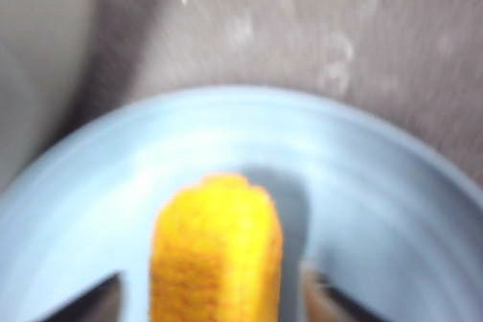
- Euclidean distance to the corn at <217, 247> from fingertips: 1.7 centimeters
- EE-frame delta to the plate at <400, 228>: right 6.0 centimeters; up 1.2 centimeters; forward 1.2 centimeters
